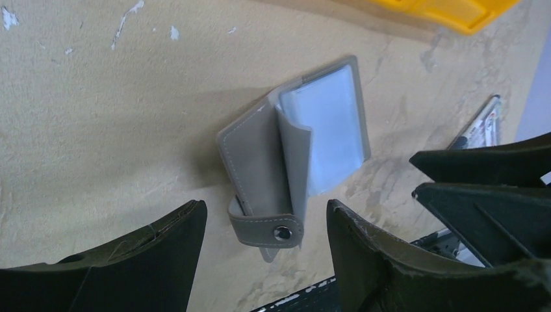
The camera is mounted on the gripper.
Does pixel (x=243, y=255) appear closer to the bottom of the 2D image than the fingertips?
Yes
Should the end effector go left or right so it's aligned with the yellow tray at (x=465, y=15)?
Right
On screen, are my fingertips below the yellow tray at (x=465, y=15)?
Yes
